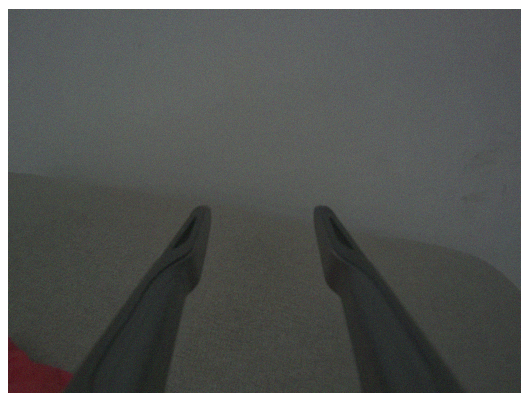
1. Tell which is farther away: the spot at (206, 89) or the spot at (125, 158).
The spot at (125, 158).
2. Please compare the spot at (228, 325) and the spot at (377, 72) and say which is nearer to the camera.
The spot at (228, 325).
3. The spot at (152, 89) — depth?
57.5 centimetres.
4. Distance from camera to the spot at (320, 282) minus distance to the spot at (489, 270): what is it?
-8.0 centimetres.
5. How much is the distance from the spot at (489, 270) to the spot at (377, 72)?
38.9 centimetres.
